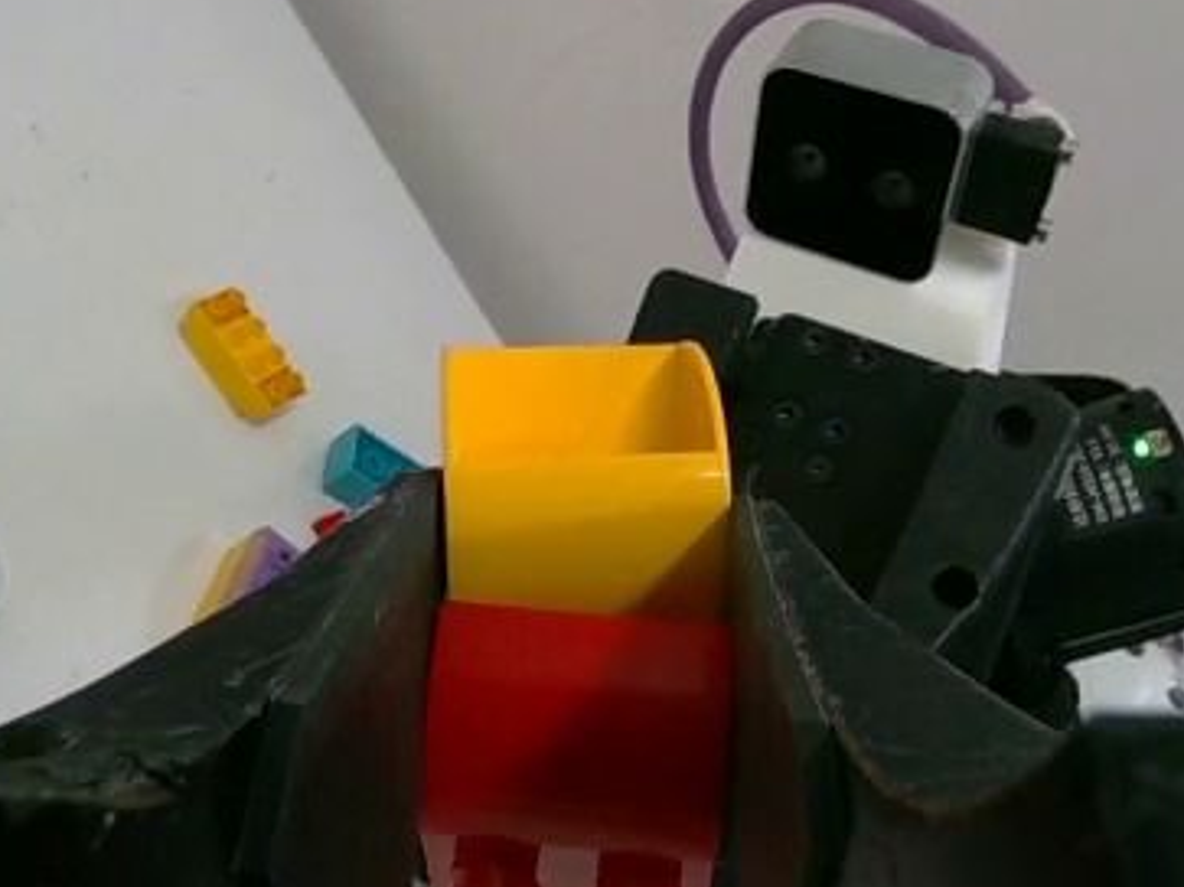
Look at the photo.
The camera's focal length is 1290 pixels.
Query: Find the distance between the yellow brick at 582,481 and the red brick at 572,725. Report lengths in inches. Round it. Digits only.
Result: 1
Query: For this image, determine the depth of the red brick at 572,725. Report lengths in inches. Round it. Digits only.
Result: 5
